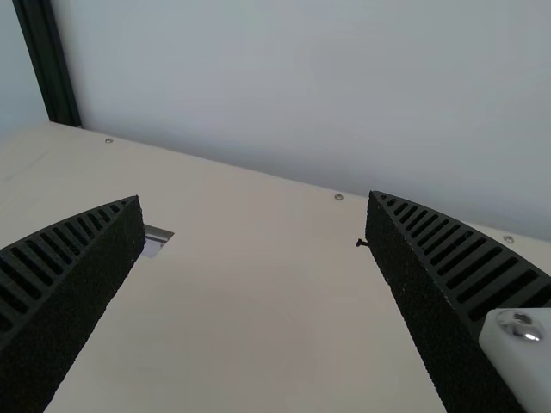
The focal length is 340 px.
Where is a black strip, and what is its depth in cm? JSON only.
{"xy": [33, 17], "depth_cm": 55.9}
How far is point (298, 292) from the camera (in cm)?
38.0
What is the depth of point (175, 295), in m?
0.363
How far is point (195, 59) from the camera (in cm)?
56.3
